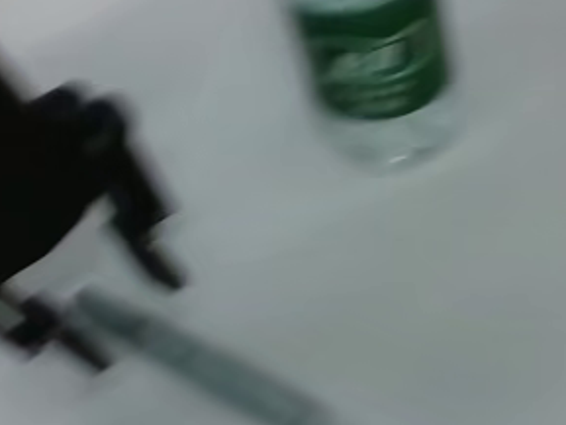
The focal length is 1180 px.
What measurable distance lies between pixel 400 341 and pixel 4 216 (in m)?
0.15

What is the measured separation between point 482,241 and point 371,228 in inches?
1.72

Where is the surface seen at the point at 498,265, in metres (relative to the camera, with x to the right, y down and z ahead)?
(0.078, 0.019, 0.426)

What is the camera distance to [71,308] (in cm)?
45.3

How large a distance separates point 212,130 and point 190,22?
7.6 cm

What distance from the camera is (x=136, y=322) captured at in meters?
0.43

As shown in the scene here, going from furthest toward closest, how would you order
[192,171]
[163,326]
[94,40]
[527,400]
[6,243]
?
[94,40], [192,171], [163,326], [527,400], [6,243]

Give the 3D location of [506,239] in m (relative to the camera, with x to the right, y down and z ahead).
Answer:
(0.082, 0.010, 0.433)

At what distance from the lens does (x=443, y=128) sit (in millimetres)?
462

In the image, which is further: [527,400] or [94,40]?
[94,40]

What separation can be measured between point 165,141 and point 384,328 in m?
0.14

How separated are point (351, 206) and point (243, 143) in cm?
6.2

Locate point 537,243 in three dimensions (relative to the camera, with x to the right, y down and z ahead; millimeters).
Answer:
(93, 11, 429)

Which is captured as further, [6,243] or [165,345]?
[165,345]

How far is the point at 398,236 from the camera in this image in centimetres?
44.6

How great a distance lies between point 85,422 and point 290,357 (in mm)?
75

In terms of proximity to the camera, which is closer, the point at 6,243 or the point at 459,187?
the point at 6,243

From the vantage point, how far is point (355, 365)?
0.41 meters

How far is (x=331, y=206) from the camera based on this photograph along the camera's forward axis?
46.3 cm

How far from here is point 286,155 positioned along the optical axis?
48.7cm

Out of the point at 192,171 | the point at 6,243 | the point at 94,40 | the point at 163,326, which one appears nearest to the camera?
the point at 6,243

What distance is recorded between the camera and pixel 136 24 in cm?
56.7

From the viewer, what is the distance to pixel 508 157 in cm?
46.2
